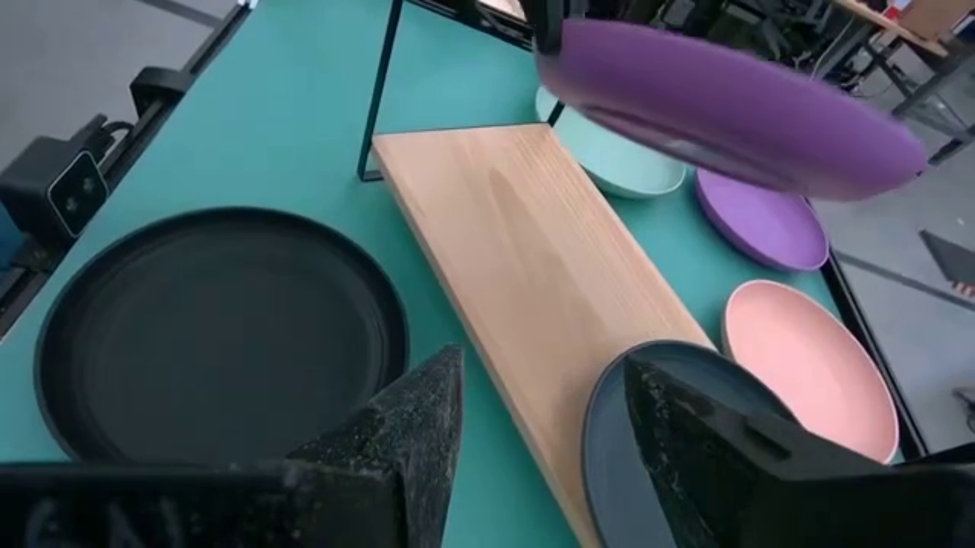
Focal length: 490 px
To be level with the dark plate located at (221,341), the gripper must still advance 17 cm.
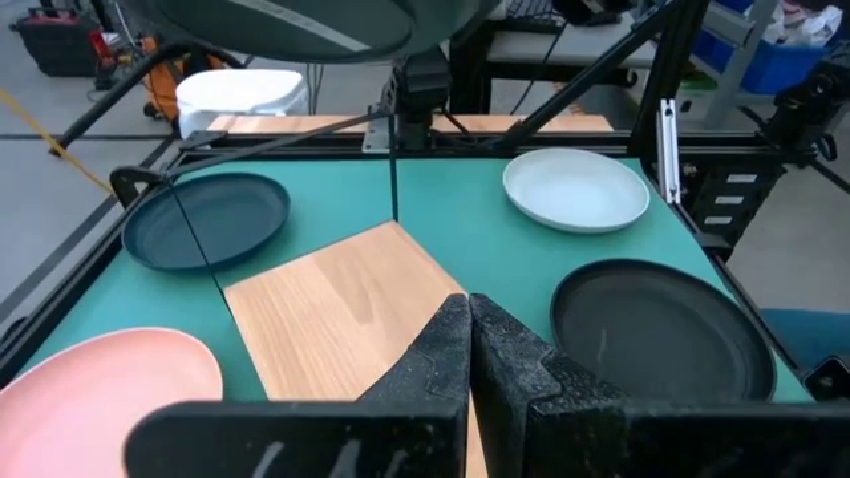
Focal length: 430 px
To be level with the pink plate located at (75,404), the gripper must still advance 20 cm.
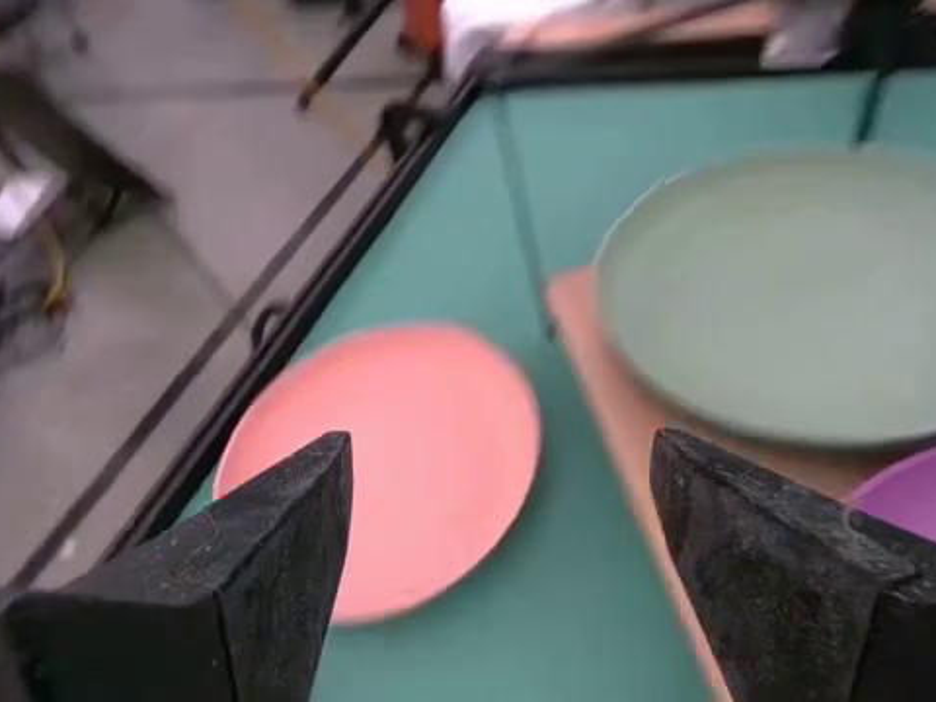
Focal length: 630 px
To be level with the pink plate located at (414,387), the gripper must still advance 28 cm.
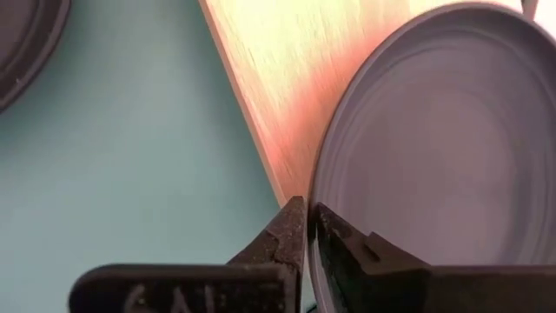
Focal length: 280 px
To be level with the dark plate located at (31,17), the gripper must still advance 4 cm.
